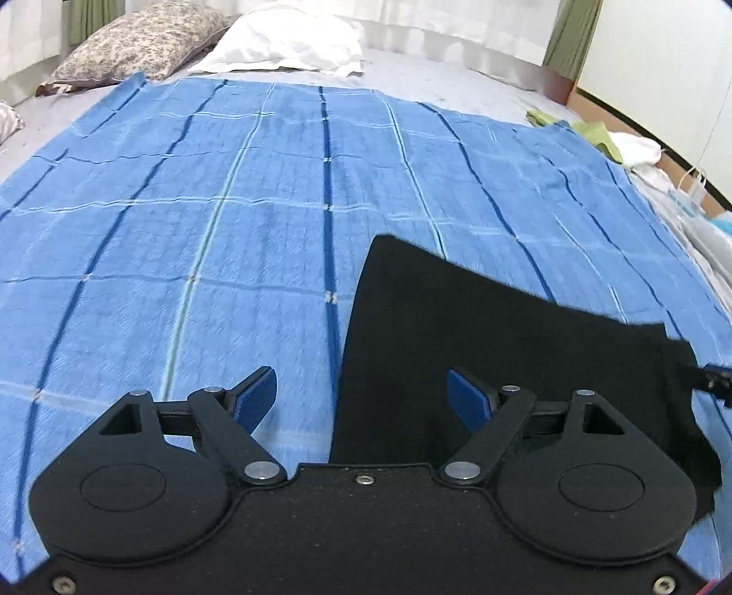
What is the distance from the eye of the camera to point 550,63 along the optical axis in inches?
46.95

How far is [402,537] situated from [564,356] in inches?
8.85

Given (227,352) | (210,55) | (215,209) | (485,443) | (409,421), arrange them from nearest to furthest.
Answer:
1. (485,443)
2. (409,421)
3. (227,352)
4. (215,209)
5. (210,55)

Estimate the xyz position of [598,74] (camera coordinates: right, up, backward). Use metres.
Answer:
(0.977, 0.899, -0.977)

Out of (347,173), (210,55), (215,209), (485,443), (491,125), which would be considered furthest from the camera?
(210,55)

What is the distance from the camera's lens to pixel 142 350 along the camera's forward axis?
184mm

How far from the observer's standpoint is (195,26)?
74.7 centimetres

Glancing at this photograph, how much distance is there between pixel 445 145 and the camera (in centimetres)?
46.4

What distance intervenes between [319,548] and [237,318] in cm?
19.5

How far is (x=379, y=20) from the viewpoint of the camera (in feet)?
3.645

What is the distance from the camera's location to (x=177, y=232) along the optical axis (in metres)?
0.263

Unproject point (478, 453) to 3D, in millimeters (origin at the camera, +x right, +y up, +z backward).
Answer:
(24, -36, -65)

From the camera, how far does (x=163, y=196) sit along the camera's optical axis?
0.296 meters

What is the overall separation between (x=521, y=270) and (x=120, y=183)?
44.2cm

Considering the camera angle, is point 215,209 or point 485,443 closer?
point 485,443

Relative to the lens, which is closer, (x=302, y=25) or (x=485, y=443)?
(x=485, y=443)

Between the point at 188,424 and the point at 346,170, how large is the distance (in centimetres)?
33.8

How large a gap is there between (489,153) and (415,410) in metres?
0.465

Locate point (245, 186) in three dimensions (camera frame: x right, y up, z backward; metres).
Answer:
(-0.123, 0.104, -0.324)

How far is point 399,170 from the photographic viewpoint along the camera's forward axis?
0.393m

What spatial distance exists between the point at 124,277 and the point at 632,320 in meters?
0.486

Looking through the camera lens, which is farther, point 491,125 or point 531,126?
point 531,126

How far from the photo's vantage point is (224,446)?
0.066 meters
